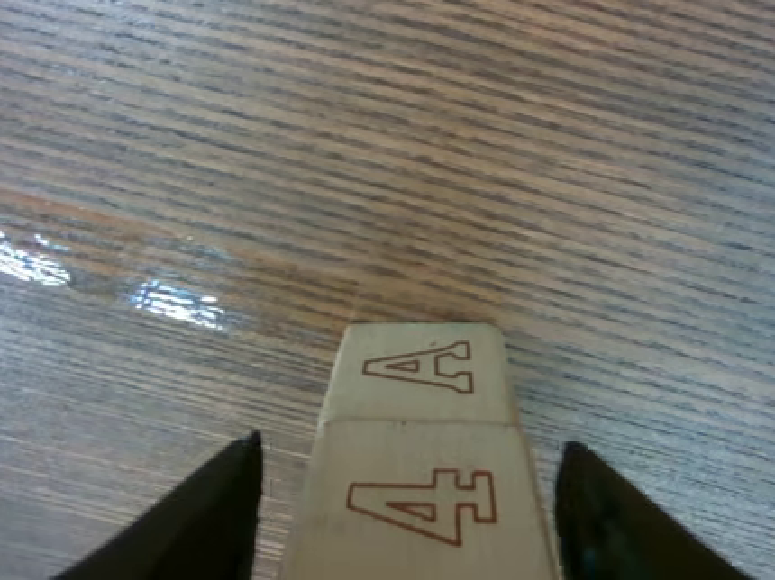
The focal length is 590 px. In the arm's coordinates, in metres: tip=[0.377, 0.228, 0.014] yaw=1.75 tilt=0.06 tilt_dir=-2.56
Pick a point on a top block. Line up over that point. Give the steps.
Top block: at (420, 371)
Where the gripper would land: (411, 383)
Error right in the image ≈ 0.002 m
Error up in the image ≈ 0.014 m
Image right, in the arm's axes = (cos(yaw), sin(yaw)) = (cos(1.75), sin(1.75)) = (-0.178, 0.984)
Image up, in the arm's axes = (-sin(yaw), cos(yaw)) = (-0.984, -0.178)
Move = error right * image right + error up * image up = 0.002 * (-0.178, 0.984) + 0.014 * (-0.984, -0.178) = (-0.014, -0.001) m
Goal = tip + move = (0.377, 0.228) + (-0.014, -0.001) = (0.363, 0.227) m
Distance to move = sqrt((-0.014)^2 + (-0.001)^2) = 0.014 m
Lined up before the move (within 0.02 m)? 0.014 < 0.02, so yes
